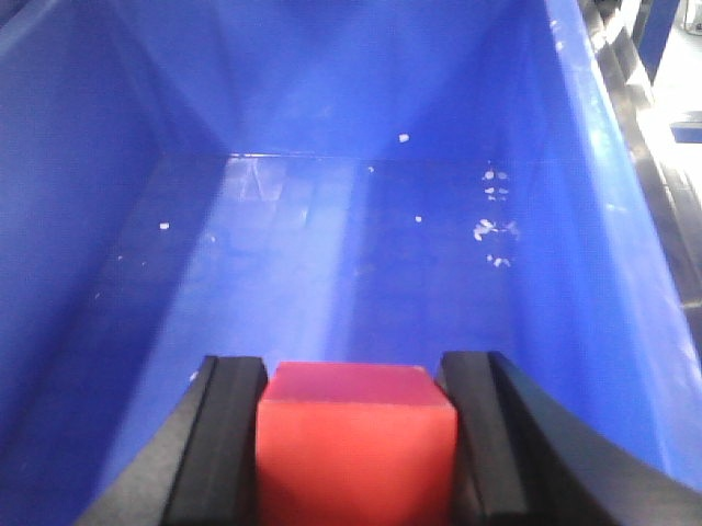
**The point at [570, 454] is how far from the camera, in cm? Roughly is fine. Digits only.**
8

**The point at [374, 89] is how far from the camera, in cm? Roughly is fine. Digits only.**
45

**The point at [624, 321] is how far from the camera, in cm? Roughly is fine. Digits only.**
19

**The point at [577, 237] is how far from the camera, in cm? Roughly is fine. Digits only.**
25

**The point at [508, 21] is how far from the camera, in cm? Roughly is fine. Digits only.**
40

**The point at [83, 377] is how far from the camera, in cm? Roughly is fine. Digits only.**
37

